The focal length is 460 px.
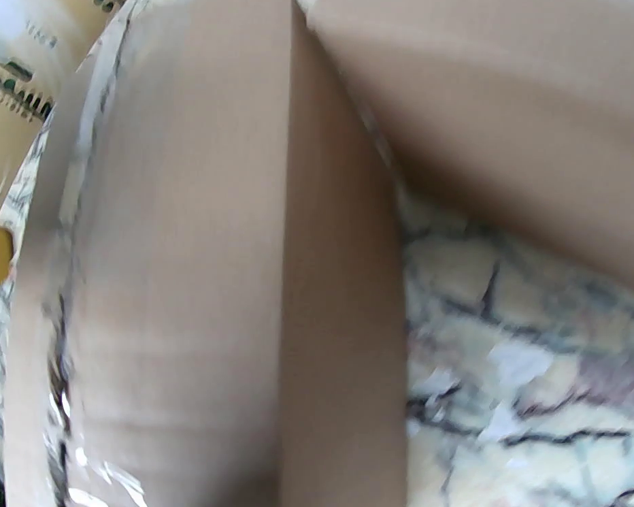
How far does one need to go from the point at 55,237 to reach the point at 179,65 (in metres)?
0.08

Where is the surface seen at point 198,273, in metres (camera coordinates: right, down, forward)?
(-0.032, 0.005, 0.121)

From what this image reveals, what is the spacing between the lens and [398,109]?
17.5cm

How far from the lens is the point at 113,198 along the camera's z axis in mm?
140

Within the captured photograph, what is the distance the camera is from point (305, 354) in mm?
122

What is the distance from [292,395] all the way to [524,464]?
18.0 centimetres

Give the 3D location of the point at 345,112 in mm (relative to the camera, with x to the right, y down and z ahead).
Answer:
(12, -58, 182)

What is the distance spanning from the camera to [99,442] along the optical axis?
0.379 ft

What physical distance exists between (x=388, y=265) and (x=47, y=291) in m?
0.16

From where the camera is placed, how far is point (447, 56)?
125 mm

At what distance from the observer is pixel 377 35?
0.440 feet

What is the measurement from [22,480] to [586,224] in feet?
0.83

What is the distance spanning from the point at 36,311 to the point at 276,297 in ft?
0.32

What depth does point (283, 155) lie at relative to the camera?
0.12 m

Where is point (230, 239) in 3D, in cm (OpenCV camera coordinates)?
(-2.3, -0.4, 12.1)

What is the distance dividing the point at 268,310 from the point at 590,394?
0.21 meters

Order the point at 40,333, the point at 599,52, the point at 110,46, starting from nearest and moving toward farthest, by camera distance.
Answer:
the point at 599,52 → the point at 40,333 → the point at 110,46

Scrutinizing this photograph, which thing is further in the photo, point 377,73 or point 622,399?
point 622,399

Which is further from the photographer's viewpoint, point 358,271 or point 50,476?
point 358,271

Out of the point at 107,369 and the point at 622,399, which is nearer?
the point at 107,369

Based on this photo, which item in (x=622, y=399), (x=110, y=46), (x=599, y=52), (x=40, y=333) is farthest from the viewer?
(x=622, y=399)

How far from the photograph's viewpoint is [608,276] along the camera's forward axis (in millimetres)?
219

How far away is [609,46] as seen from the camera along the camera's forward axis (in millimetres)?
101
